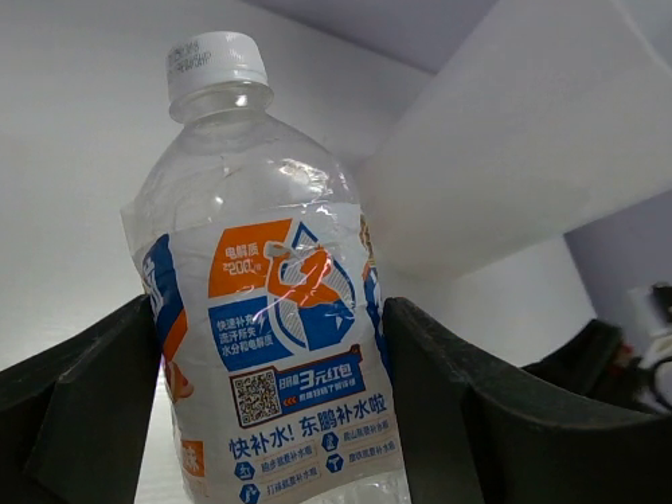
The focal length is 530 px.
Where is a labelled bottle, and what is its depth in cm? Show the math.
Pixel: (246, 231)
Edges: (158, 333), (377, 284)
Size in the image = √((377 - 158)² + (333 - 284)²) = 224 px
True size ≈ 5.6 cm
Depth = focal length × true size / size in the image = 530 × 5.6 / 224 = 13.2 cm
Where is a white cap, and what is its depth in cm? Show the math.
Pixel: (217, 57)
Edges: (167, 71), (260, 55)
Size in the image = √((260 - 167)² + (71 - 55)²) = 94 px
True size ≈ 2.7 cm
Depth = focal length × true size / size in the image = 530 × 2.7 / 94 = 15.2 cm
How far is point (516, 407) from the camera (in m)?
0.07
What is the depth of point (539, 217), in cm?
41.9
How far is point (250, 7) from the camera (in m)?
0.62
